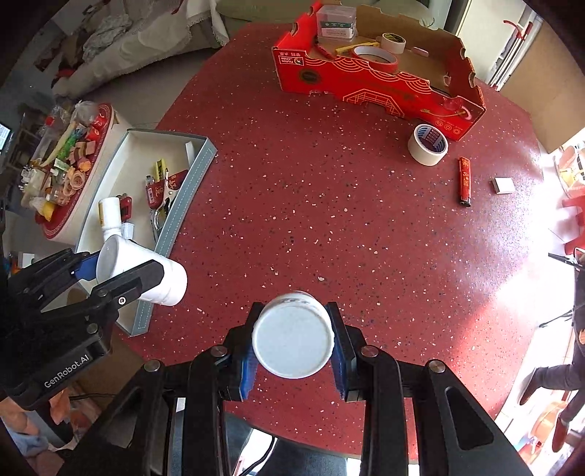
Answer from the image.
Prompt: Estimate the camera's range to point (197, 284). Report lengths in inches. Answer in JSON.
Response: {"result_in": 10.4}

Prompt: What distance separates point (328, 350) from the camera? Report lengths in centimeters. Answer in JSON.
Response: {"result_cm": 7.6}

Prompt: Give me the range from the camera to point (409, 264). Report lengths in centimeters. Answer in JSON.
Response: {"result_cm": 24.0}

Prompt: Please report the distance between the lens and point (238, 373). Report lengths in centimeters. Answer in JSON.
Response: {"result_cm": 6.8}

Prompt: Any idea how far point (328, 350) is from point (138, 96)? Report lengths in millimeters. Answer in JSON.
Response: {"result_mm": 1941}

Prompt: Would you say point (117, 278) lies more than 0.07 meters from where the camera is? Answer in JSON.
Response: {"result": true}

